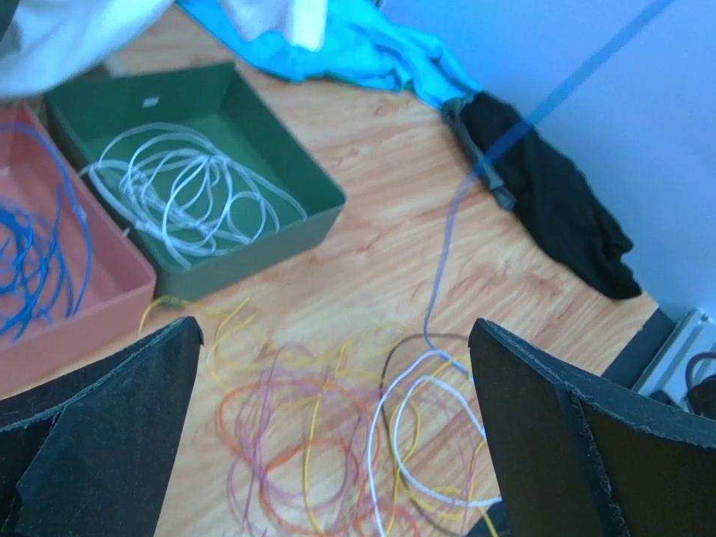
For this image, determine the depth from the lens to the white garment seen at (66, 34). 31.9 cm
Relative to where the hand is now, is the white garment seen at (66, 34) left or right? left
